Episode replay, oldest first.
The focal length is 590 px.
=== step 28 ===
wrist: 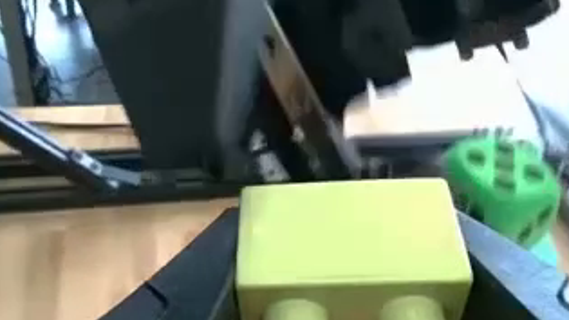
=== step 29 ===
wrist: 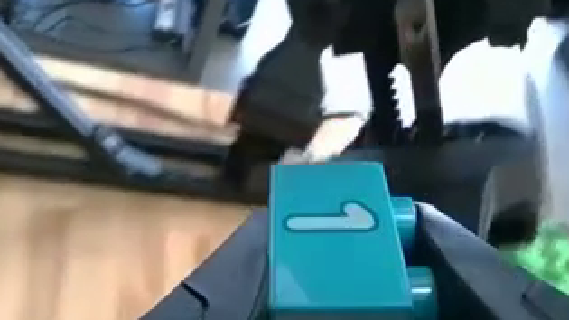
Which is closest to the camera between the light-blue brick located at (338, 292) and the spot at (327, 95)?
The light-blue brick located at (338, 292) sits closer.
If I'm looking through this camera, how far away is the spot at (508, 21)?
I'd estimate 17.1 centimetres.
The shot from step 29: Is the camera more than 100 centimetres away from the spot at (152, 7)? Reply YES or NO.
YES
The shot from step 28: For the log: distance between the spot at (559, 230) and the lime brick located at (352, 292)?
About 64.7 centimetres apart.
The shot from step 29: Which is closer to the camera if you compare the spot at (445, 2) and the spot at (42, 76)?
Going with the spot at (445, 2).
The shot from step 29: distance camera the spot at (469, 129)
Close to 18.7 centimetres.
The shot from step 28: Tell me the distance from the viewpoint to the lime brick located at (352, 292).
About 7.6 centimetres.
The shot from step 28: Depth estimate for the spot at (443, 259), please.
I'd say 7.8 centimetres.
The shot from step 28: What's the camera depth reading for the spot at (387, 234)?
Looks like 8.0 centimetres.
